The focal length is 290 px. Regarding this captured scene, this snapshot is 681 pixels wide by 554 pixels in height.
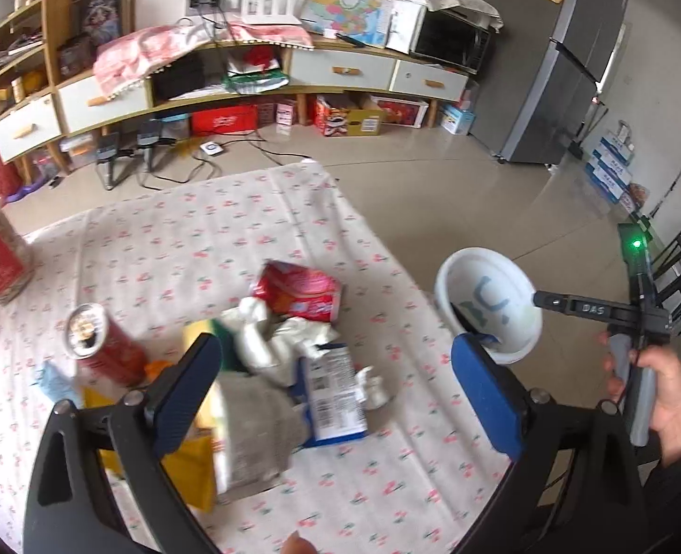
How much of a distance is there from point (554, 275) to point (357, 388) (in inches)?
42.02

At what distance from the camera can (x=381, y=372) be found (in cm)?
27.1

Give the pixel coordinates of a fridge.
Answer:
[564,70]

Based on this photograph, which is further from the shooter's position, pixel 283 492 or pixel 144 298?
pixel 144 298

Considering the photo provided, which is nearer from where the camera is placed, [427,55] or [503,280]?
[503,280]

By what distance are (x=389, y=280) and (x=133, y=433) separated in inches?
12.48

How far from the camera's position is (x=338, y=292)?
0.262 m

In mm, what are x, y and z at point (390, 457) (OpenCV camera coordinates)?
(46, 164, 222)

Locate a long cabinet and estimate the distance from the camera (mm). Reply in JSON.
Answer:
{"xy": [253, 83], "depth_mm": 837}

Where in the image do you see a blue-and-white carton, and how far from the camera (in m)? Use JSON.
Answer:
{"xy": [335, 396], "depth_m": 0.228}

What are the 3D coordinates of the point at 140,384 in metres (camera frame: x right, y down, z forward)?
(-0.189, 0.107, 0.214)

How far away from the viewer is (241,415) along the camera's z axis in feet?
0.554

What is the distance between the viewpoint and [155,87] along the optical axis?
2.384 ft

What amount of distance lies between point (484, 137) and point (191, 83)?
1535mm

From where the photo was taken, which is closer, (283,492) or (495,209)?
(283,492)

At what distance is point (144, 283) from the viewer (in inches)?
10.72

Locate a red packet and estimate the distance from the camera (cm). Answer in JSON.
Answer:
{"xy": [297, 290], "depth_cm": 27.6}

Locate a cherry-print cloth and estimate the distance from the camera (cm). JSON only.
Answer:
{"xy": [182, 243], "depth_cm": 31.4}

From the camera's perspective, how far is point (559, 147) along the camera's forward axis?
1429 mm

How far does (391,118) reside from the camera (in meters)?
1.294

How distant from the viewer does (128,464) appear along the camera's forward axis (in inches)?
1.62

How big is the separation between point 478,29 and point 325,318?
1506mm

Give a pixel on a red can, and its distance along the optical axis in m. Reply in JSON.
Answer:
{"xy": [101, 341], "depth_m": 0.155}
